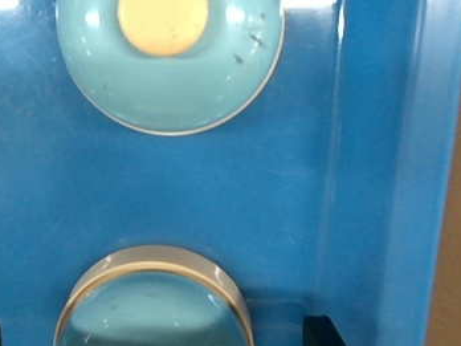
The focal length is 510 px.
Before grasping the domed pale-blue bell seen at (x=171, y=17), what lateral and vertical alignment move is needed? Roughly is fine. Right: 0 inches, then up: 4 inches.
